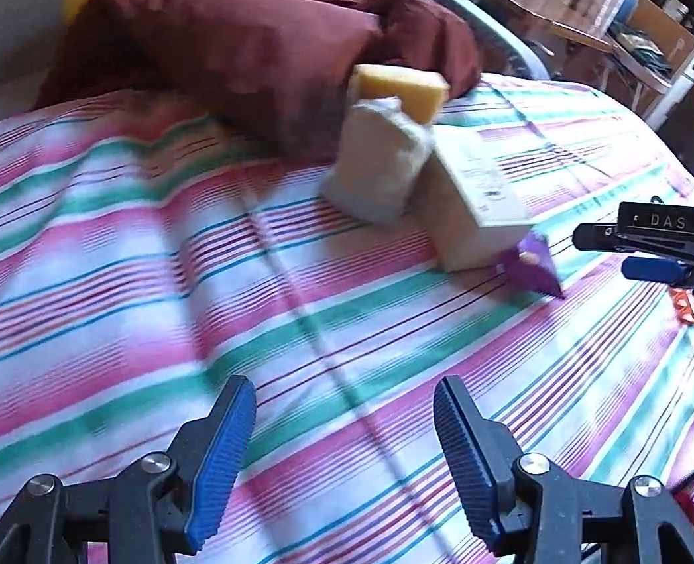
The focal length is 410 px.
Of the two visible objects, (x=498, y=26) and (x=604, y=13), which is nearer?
(x=498, y=26)

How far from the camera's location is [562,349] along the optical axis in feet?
0.862

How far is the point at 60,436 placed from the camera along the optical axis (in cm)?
15.4

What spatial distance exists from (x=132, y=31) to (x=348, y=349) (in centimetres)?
29.5

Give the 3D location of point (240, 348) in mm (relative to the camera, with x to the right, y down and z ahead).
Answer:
(-55, 35, 206)

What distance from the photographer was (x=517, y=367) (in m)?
0.244

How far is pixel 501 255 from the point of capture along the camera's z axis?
0.272 metres

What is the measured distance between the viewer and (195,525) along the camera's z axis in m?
0.065

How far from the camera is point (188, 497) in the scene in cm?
6.9

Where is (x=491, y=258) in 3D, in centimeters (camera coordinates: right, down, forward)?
(10.1, -1.6, 27.2)

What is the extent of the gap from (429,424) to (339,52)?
0.870 ft

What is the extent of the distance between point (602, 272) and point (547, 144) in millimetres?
176

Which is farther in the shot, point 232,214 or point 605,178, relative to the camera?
point 605,178

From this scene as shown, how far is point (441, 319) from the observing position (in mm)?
248

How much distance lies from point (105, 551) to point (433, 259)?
261mm

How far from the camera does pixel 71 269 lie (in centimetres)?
19.9

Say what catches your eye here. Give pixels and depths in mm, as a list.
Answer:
- dark red cushion [254, 45]: 248 mm

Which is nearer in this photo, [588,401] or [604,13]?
[588,401]
